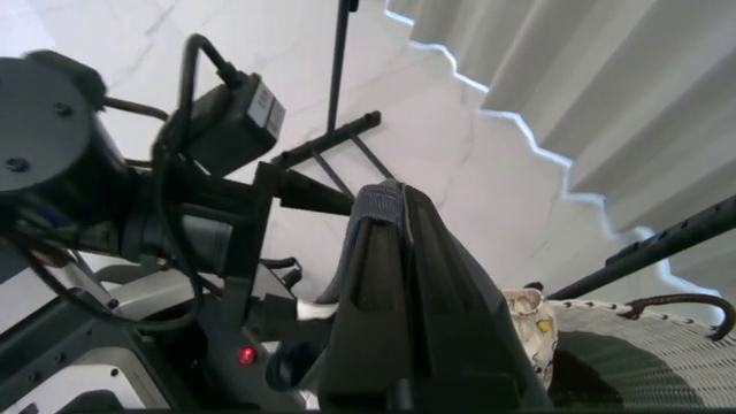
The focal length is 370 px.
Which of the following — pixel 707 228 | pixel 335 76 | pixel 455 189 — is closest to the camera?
pixel 707 228

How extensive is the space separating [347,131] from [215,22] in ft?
2.312

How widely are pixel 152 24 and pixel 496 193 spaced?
1.343 m

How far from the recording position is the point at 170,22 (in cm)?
134.3

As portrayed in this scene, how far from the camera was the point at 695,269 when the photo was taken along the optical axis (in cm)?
106.9

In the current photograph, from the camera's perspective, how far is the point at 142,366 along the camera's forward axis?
15.34 inches

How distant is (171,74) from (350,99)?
0.597 metres

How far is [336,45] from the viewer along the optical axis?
2.891ft

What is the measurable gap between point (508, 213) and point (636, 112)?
0.435 m

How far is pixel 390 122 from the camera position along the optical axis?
4.185 feet

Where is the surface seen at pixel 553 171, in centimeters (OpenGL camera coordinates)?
(65.3, 12.2, -127.7)

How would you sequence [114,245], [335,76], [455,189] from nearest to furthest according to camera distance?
[114,245] < [335,76] < [455,189]

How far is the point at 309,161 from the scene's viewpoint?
3.728 feet

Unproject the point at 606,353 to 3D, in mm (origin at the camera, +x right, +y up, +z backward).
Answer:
(471, -286, -714)

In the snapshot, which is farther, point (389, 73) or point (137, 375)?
point (389, 73)

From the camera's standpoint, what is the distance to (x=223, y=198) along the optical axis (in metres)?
0.252

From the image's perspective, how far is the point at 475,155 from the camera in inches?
49.59

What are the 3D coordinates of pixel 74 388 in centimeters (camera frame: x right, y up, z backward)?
(-28.6, -17.8, -36.0)

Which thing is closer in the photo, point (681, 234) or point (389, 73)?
point (681, 234)

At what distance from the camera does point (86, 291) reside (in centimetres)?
40.2

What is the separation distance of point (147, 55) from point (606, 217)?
1624 mm

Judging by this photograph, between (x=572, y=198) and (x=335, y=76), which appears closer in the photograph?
(x=335, y=76)

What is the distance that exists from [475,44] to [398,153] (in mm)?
497
